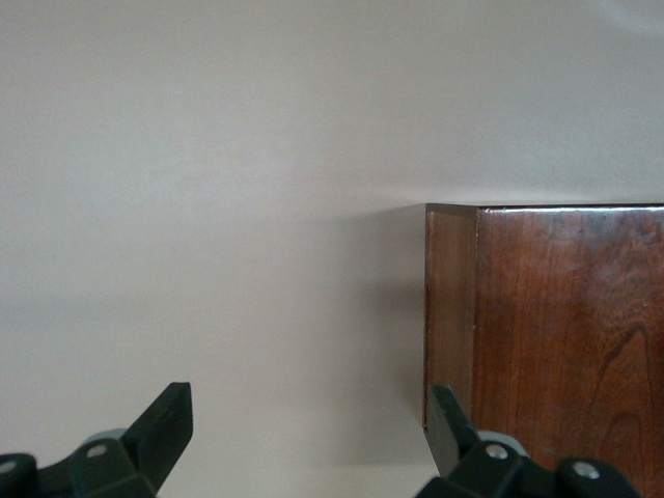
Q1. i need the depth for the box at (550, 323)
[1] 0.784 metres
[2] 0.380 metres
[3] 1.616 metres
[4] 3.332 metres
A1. 2

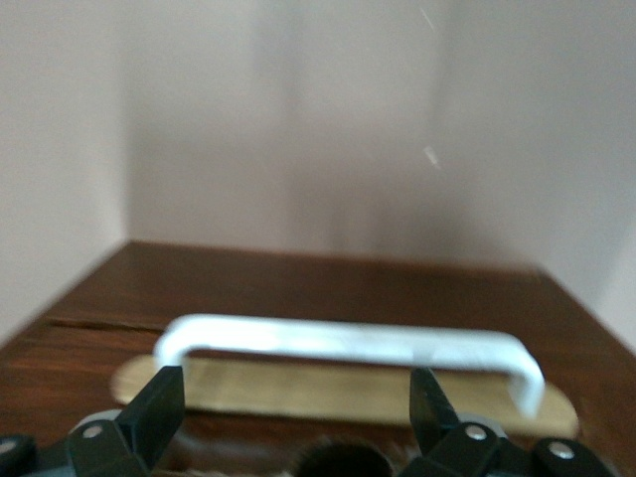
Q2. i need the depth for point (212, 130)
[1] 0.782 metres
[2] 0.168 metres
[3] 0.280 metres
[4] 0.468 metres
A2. 3

